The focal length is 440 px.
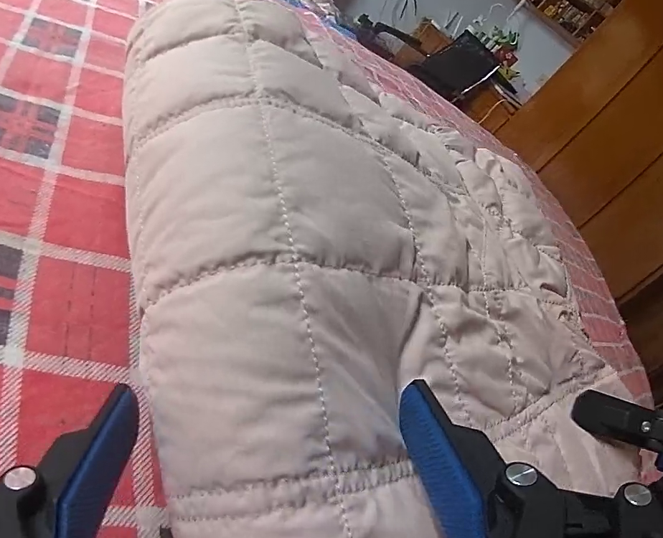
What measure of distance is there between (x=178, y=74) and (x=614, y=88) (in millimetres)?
2091

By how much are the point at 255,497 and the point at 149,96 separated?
0.134 meters

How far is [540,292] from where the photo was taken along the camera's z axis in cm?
19.3

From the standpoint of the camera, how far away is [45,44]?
0.685ft

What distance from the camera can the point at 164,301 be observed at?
107mm

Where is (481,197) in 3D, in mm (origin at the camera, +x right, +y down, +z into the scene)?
(79, -37, 219)

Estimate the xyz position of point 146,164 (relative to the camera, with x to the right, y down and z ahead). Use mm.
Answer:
(-58, -33, 128)

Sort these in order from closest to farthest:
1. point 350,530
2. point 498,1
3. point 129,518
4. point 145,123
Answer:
point 350,530 < point 129,518 < point 145,123 < point 498,1

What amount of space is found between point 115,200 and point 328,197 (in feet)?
0.374

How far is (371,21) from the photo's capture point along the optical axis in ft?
8.326

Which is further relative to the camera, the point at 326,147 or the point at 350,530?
the point at 326,147

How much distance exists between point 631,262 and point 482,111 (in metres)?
1.133

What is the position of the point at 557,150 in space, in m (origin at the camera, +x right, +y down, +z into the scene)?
(1.065, -0.540, 1.802)

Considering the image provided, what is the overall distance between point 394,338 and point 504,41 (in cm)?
328.1

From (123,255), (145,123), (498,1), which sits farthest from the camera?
(498,1)

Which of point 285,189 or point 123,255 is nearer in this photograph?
point 285,189

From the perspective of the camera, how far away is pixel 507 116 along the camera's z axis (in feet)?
6.722

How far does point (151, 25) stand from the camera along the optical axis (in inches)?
6.47

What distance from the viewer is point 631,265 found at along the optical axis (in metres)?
1.467

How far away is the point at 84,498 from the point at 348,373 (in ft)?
0.214

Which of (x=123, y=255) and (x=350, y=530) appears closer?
(x=350, y=530)

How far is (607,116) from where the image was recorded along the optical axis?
1.598 metres

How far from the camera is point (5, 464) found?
0.313 ft
